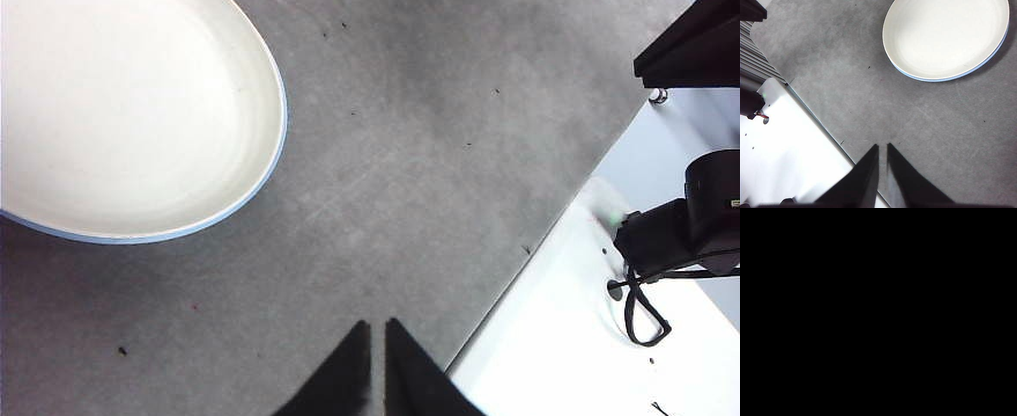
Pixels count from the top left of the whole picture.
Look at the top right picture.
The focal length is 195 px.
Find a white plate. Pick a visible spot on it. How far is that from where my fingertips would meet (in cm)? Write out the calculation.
Where the fingertips would meet: at (883, 150), depth ≈ 12.3 cm
White plate: at (947, 36), depth ≈ 33.8 cm
Forward = object depth - fingertip depth = 33.8 - 12.3 = 21.5 cm
Right of the fingertips ≈ 11.3 cm
Down from the fingertips ≈ -14.5 cm
Straight-line distance = √(forward² + right² + down²) = √(21.5² + 11.3² + (-14.5)²) = 28.3 cm
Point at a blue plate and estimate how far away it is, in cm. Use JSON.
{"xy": [943, 80], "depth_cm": 30.3}
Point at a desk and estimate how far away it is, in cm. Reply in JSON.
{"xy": [849, 86], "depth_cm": 40.0}
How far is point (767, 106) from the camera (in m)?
0.474
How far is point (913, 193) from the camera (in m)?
0.071
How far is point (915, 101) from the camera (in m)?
0.334
